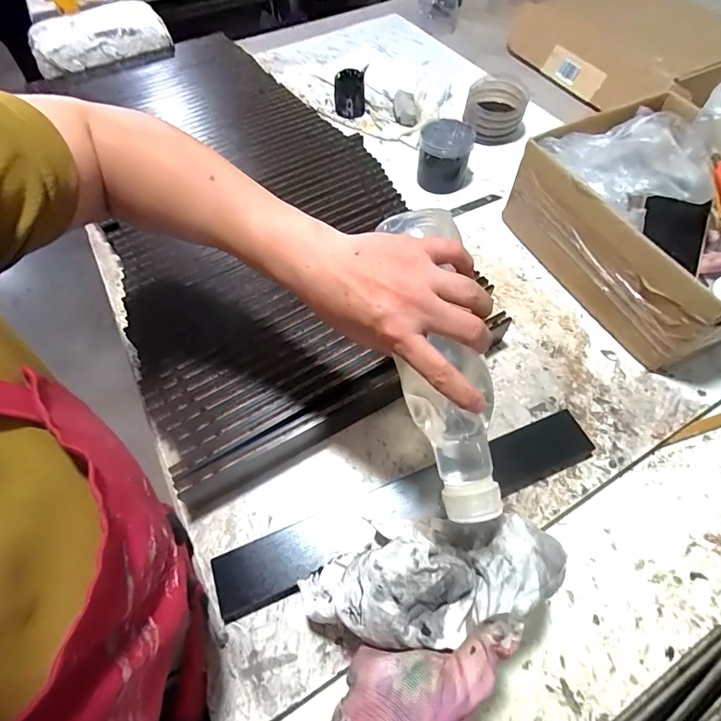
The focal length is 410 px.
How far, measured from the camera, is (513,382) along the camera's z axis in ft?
1.604

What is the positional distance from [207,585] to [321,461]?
0.155 m

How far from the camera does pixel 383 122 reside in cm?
78.8

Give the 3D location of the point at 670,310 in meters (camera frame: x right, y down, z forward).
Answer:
(0.331, -0.053, 0.434)

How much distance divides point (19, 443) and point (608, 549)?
19.27 inches

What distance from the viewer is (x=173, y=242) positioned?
0.554 metres

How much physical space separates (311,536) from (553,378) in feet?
1.085

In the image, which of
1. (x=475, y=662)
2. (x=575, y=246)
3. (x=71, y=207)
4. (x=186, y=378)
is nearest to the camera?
(x=475, y=662)

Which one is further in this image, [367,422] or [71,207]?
[367,422]

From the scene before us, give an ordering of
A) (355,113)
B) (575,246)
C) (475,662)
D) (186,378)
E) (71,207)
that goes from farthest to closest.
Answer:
(355,113) > (575,246) > (186,378) > (71,207) > (475,662)

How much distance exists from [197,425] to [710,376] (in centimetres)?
58.8

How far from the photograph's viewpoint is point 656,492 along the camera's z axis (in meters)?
0.438

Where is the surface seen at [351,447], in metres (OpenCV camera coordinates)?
(-0.010, 0.096, 0.450)

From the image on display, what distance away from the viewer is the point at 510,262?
596mm

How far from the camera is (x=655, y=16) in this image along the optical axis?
833 mm

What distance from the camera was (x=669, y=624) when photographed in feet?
1.233

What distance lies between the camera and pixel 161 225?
30.9 centimetres

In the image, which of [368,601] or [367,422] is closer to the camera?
[368,601]

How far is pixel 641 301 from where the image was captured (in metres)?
0.461

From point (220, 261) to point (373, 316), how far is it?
347mm

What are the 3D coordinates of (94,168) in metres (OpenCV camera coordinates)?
(-0.187, -0.135, 0.286)

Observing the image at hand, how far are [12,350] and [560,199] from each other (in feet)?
1.834

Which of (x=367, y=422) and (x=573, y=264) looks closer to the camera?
(x=367, y=422)
